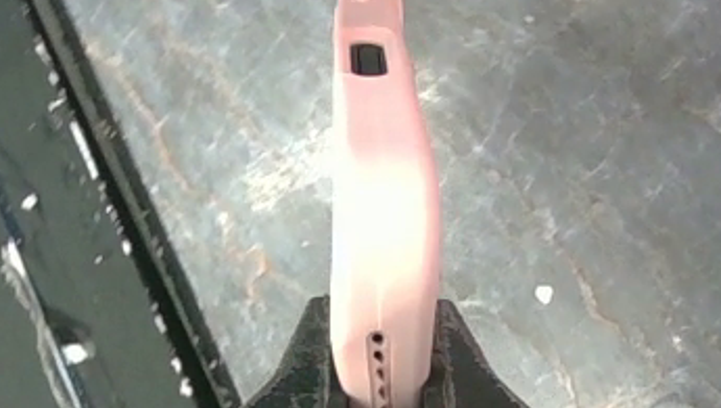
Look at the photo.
- Find the depth of the surface at (594, 346). Give it in cm. A rough figure will do.
- Close to 36 cm.
- How far does the camera sit from the surface at (529, 350), in cm? A rough figure will do.
- The surface at (529, 350) sits about 37 cm away.
- What's the depth of the surface at (573, 93) in this frame, in cm? A rough figure will do.
- Roughly 36 cm.
- How much distance separates the camera from the surface at (715, 74), in cm? A rough figure will do.
- 34 cm.
- So how far away from us is the surface at (164, 390) in this picture, in cm? A rough figure will do.
- Roughly 44 cm from the viewpoint.
- how far away is the surface at (220, 314) from the camera in this shot
Give it in cm. A rough figure will do.
- Somewhere near 43 cm.
- Let me check the distance from the surface at (573, 93) to the surface at (594, 346). Give it in cm. A rough figure will do.
- roughly 10 cm
- Give me the depth of the surface at (78, 335). Give it in cm. A rough figure will do.
- The depth is 46 cm.
